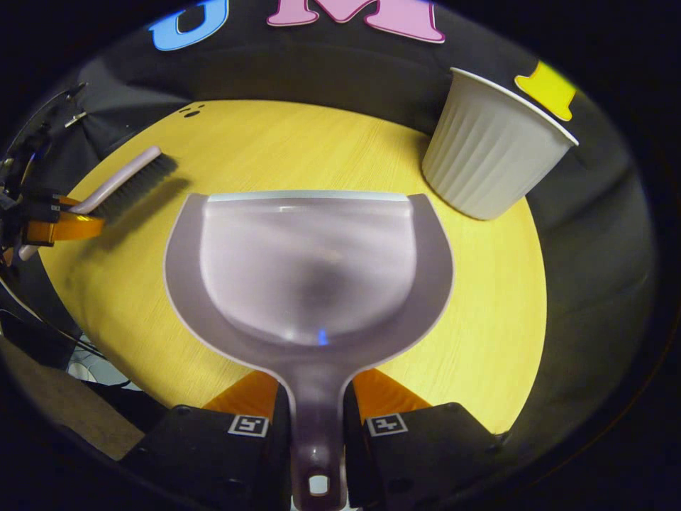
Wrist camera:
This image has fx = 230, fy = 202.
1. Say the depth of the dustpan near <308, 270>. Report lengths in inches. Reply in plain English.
Looking through the camera, the dustpan near <308, 270> is about 6.8 in away.
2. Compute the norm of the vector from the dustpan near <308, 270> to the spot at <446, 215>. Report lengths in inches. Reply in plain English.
A string stretched from the dustpan near <308, 270> to the spot at <446, 215> would measure 9.3 in.
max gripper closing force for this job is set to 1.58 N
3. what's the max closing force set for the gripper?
1.58 N
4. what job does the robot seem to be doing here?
it seems to be sweeping up small bits from the table with a brush and dustpan.
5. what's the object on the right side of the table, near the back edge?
it's a ribbed, whitish plastic bin.
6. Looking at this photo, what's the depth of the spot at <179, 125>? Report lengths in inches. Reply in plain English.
In camera coordinates, the spot at <179, 125> has a depth of 14.7 in.
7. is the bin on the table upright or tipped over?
upright
